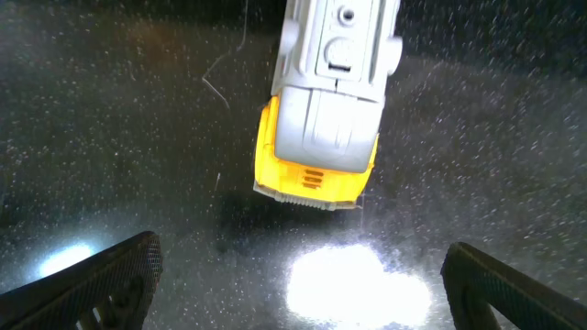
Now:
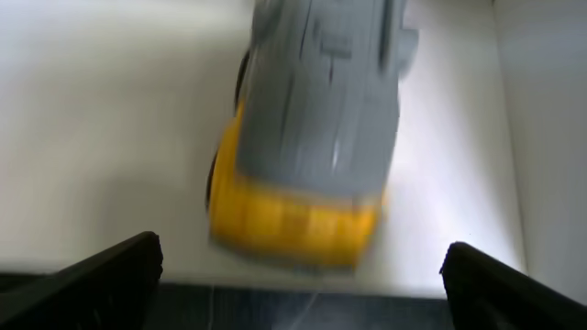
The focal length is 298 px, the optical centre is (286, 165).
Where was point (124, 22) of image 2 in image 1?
out of view
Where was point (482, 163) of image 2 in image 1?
out of view
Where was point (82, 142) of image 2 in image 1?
out of view
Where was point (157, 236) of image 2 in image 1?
on the gripper
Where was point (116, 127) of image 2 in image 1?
out of view
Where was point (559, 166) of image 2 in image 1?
out of view
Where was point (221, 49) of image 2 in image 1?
out of view
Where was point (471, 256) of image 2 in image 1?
on the gripper
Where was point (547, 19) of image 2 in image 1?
out of view
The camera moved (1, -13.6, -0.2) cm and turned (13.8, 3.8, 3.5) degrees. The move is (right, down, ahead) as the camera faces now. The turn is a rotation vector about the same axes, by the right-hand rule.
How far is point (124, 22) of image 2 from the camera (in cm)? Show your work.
In image 1: out of view, so can't triangulate
Estimated depth: about 14.4 cm
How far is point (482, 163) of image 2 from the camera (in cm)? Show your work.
In image 1: out of view, so can't triangulate
Estimated depth: about 14.3 cm
